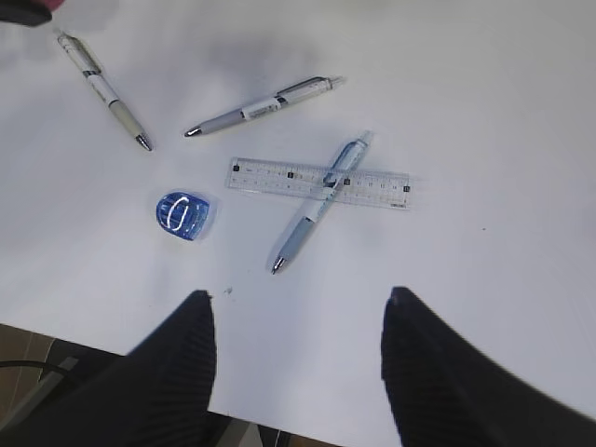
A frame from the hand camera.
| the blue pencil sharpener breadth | 43 millimetres. |
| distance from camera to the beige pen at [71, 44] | 420 millimetres. |
